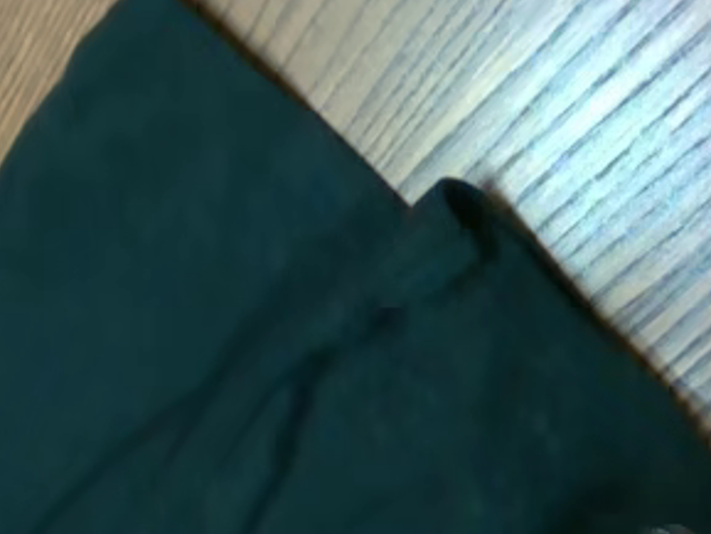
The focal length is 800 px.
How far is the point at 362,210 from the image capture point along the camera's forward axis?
0.244m

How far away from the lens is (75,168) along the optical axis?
283mm

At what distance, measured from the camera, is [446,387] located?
234 mm

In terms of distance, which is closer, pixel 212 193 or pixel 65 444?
pixel 212 193

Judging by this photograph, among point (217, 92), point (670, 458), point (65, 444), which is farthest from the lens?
point (65, 444)

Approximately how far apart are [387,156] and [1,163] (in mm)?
158

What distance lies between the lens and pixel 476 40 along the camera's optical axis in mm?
226

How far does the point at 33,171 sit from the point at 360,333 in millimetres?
143

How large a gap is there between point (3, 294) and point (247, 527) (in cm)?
13.8

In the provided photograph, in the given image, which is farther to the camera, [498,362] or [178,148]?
[178,148]

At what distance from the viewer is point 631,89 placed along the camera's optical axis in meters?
0.209

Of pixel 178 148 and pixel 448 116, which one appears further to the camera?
pixel 178 148

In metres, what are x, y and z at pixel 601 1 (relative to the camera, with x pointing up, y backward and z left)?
(0.067, -0.210, -0.062)

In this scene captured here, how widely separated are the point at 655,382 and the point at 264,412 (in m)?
0.121

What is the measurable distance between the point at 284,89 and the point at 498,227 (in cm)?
8.2

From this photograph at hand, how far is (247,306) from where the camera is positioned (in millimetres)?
267

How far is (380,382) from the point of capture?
9.62 inches

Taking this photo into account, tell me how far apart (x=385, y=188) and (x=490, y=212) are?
3.3 cm

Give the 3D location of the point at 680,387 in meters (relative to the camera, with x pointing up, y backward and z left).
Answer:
(-0.030, -0.210, -0.081)

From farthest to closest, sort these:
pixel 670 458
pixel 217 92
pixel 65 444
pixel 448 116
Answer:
pixel 65 444 → pixel 217 92 → pixel 448 116 → pixel 670 458

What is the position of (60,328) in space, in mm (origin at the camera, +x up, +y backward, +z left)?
(-24, -303, 116)

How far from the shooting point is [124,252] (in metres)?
0.286

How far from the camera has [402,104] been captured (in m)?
0.237
